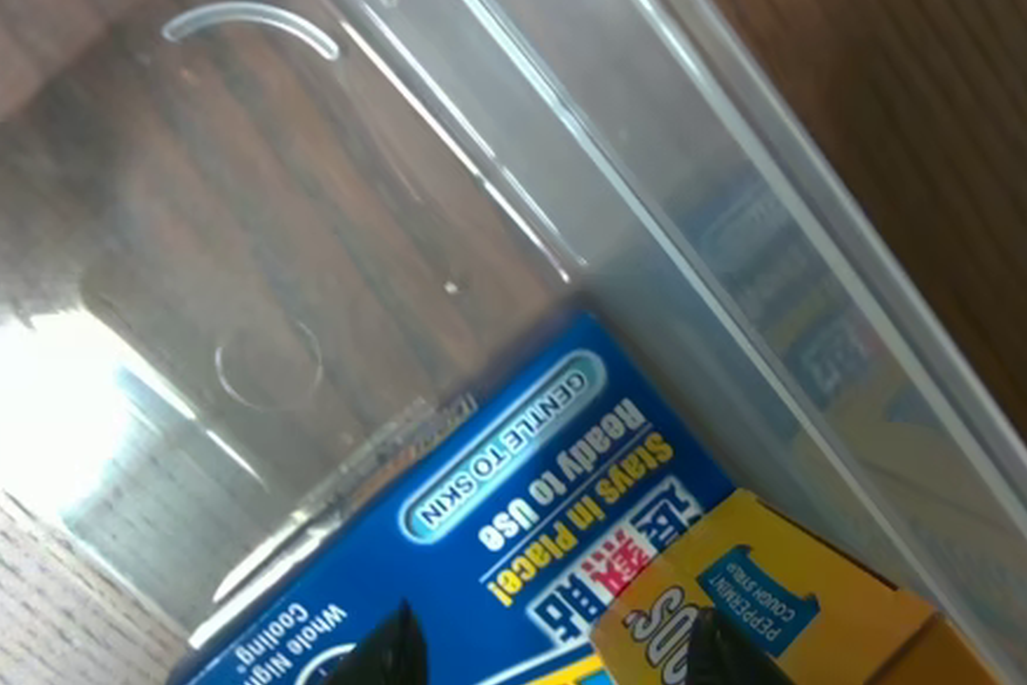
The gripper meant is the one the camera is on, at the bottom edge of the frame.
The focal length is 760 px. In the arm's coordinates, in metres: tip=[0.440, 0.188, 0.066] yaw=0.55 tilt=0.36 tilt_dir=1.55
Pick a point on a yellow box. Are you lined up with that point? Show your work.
Yellow box: pixel (873, 653)
Spot straight below the gripper: (508, 556)
Offset right in the image ≈ 0.043 m
Offset up in the image ≈ -0.001 m
Image right, in the arm's axes = (cos(yaw), sin(yaw)) = (cos(0.55), sin(0.55)) = (0.853, 0.523)
Image up, in the arm's axes = (-sin(yaw), cos(yaw)) = (-0.523, 0.853)
Move = offset right × image right + offset up × image up = 0.043 × (0.853, 0.523) + (-0.001) × (-0.523, 0.853) = (0.037, 0.022) m
Target = tip + move = (0.440, 0.188) + (0.037, 0.022) = (0.477, 0.210) m
Length of the move = √(0.037² + 0.022²) = 0.043 m
Lined up (within 0.02 m)? 0.043 ≥ 0.02, so no
